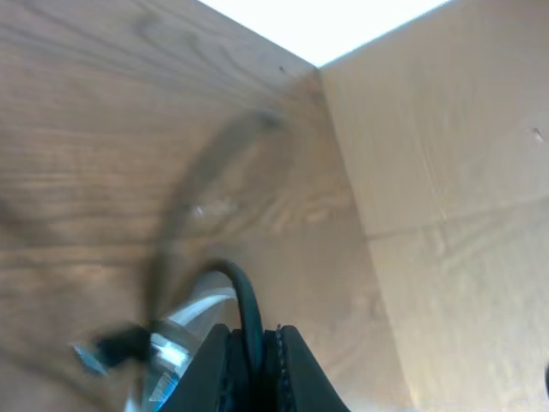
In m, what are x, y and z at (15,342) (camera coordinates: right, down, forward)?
(-0.172, 0.091, 0.249)

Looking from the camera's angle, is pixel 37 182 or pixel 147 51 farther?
pixel 147 51

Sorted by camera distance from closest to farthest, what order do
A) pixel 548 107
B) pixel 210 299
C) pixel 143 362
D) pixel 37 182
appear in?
pixel 37 182
pixel 143 362
pixel 210 299
pixel 548 107

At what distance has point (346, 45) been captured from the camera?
89.5cm

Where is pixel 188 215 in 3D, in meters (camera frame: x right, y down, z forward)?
(-0.095, 0.010, 0.427)

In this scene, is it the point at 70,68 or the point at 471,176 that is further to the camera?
the point at 471,176

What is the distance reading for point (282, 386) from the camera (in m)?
0.07

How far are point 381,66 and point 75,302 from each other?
31.60 inches

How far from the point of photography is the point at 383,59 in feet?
2.87

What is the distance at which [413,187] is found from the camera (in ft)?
2.87

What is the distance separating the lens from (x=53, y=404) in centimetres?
25.8

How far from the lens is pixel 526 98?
76.7 centimetres

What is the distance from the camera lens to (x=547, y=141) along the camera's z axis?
758 mm

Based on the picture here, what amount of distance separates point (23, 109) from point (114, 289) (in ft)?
0.53

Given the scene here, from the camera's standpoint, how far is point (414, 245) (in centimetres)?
88.0

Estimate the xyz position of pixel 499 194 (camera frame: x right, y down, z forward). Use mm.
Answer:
(451, -23, 802)

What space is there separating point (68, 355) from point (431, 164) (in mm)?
781

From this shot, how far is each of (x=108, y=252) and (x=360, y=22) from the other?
716mm

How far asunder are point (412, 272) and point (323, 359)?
1.250 feet

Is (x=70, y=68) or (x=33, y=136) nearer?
(x=33, y=136)

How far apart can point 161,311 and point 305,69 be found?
2.266 feet

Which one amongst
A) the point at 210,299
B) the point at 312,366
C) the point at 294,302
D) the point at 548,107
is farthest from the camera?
the point at 548,107

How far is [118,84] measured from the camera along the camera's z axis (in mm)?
392
